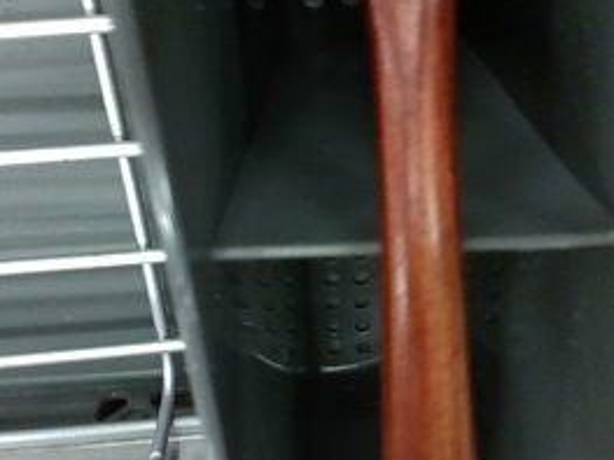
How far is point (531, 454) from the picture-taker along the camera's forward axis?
0.135 metres

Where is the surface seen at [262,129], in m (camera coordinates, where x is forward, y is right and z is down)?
(0.113, -0.007, -0.016)

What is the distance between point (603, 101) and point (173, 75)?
0.053 metres

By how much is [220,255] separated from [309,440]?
4.68 inches

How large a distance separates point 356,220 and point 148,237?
120 millimetres

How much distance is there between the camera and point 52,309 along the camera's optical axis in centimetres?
21.8

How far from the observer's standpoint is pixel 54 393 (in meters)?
0.225

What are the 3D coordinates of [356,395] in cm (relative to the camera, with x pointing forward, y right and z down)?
(20.0, 1.4, 4.7)

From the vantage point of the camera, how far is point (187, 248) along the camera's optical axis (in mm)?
72

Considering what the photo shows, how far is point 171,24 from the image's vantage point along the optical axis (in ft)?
0.235

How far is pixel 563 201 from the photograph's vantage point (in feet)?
0.281

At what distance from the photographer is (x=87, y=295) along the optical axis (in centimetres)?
21.6

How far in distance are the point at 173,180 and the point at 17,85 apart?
13.4 cm

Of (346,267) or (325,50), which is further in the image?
(346,267)

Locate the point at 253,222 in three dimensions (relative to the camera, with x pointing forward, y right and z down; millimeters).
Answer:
(87, -7, -1)

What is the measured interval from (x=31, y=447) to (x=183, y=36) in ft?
0.533

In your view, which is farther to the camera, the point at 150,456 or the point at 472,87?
the point at 150,456

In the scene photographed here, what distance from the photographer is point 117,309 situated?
218mm

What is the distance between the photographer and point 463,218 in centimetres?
8.4

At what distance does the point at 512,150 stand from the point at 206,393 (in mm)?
53

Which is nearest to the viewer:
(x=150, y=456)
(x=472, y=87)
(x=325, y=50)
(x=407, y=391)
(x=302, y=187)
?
(x=407, y=391)

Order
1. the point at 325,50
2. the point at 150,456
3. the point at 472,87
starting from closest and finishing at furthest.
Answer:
1. the point at 472,87
2. the point at 325,50
3. the point at 150,456

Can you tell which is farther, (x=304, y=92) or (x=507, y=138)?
(x=304, y=92)
